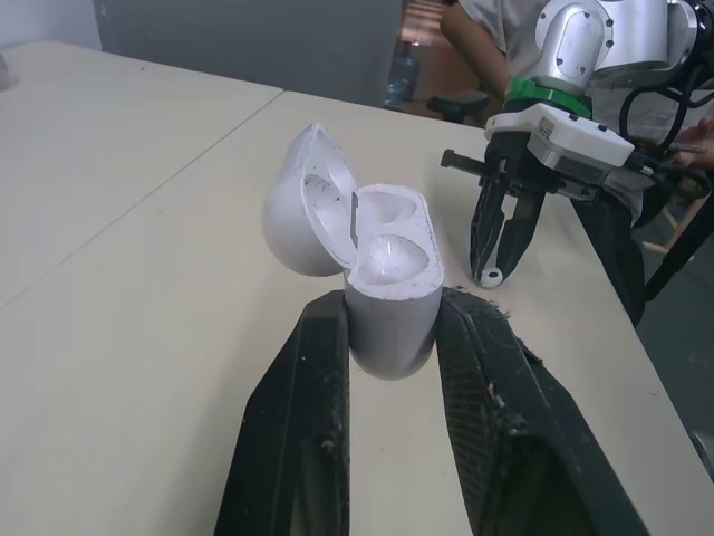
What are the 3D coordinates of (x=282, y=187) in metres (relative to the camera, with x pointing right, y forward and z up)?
(-0.015, 0.084, 0.016)

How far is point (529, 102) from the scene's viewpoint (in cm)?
29.6

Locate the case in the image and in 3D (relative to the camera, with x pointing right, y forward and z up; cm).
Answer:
(384,262), at (0.5, 9.2, 0.1)

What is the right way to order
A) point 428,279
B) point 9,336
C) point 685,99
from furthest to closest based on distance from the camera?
point 685,99 > point 9,336 > point 428,279

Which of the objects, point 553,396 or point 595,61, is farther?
point 595,61

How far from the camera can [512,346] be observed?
6.9 cm

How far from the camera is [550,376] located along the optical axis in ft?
0.214

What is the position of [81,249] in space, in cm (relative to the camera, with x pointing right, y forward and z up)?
(-19.6, 30.7, 1.4)

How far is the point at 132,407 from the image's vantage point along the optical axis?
218mm

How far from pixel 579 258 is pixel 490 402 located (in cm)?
37.5

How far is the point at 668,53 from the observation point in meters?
0.303

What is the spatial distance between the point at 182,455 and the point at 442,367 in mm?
167

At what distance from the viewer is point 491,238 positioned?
322 millimetres

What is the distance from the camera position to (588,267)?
15.01 inches

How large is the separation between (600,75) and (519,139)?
7.9 cm

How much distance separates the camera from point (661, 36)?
291mm

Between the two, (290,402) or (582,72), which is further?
(582,72)

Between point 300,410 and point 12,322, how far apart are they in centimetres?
26.9

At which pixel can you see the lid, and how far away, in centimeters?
[301,201], 8.0 centimeters
